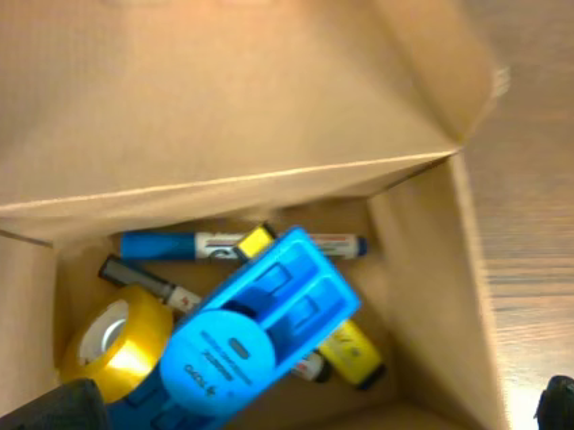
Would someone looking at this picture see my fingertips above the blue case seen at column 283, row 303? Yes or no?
No.
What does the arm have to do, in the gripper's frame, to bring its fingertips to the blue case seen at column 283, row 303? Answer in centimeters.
Left: 1.9 cm; down: 4.8 cm; forward: 10.9 cm.
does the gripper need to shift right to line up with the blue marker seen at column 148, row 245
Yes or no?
No.
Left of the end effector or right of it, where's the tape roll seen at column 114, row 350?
Left.
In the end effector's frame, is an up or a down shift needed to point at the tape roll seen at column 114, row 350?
Down.
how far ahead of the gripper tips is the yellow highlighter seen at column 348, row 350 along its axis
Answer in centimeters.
~12.9 cm.
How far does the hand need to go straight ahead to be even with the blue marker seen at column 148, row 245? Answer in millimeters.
~137 mm.
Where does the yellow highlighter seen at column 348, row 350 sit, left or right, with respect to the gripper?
Right.
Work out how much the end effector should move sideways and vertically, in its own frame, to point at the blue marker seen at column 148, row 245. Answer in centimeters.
Left: 9.3 cm; down: 3.0 cm.
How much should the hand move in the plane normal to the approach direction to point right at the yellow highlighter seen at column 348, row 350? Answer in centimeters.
Right: 1.4 cm; down: 9.4 cm.
